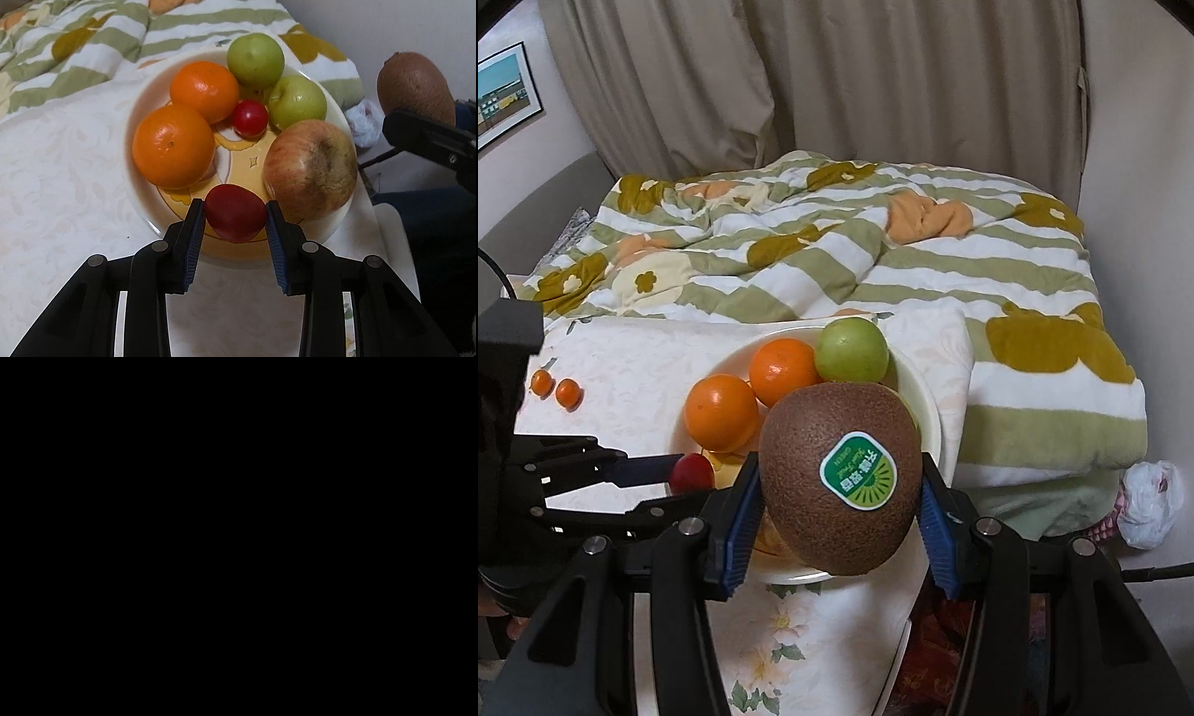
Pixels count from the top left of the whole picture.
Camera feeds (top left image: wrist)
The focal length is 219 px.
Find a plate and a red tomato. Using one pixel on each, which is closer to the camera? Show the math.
Plate: pixel (136, 112), depth ≈ 16.2 cm
Red tomato: pixel (236, 217), depth ≈ 10.3 cm
Comparison: 10.3 < 16.2
Closer to the camera: red tomato
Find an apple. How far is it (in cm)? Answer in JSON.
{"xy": [310, 169], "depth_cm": 12.6}
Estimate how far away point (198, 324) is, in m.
0.128
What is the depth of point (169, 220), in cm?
14.1
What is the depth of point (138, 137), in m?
0.133
